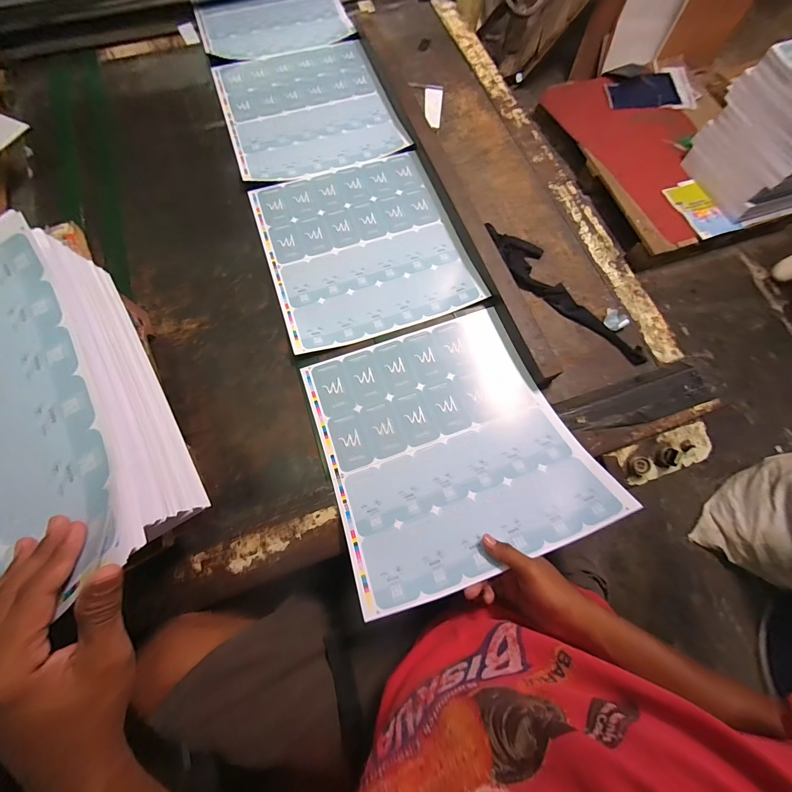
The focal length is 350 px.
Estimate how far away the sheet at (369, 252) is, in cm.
66.3
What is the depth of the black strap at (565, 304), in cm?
62.3
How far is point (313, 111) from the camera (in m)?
0.770
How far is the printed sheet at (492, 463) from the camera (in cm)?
51.5
